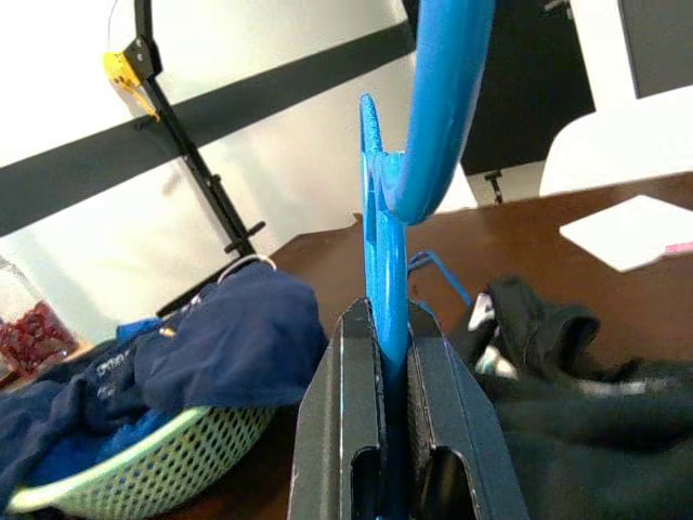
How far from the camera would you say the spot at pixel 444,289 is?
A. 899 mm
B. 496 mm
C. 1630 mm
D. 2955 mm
B
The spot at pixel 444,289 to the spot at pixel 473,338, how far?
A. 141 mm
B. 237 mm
A
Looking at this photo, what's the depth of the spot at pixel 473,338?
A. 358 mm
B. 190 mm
A
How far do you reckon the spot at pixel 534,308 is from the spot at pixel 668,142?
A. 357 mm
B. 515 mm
B
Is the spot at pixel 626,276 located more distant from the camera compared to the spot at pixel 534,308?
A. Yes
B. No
A
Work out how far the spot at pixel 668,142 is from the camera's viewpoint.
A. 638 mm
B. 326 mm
A
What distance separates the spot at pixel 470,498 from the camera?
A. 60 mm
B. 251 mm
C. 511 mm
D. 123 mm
A
